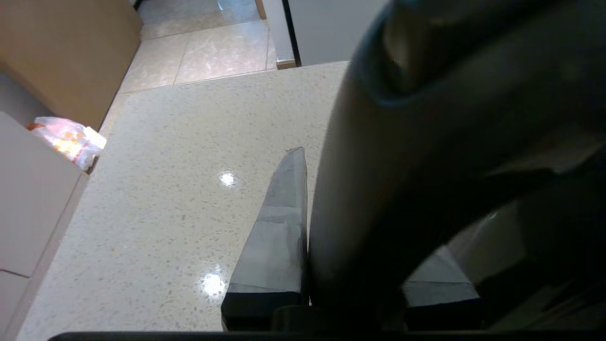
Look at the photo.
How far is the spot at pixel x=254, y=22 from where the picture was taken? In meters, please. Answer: About 2.416 m from the camera.
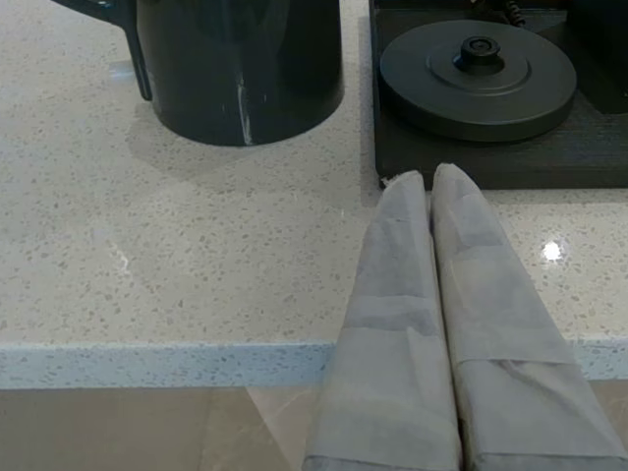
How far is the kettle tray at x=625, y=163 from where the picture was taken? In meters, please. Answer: About 0.407 m from the camera.
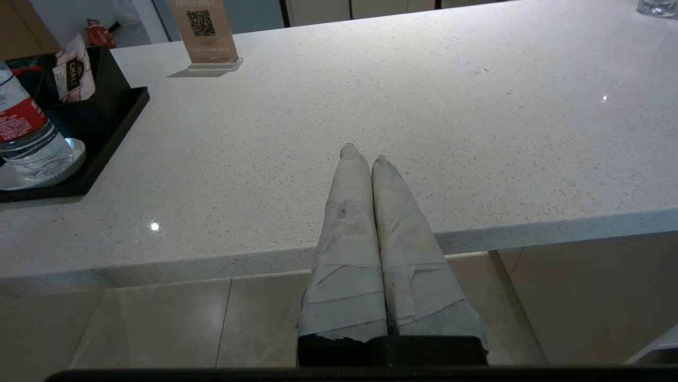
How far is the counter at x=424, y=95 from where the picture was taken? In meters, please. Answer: About 0.502 m from the camera.
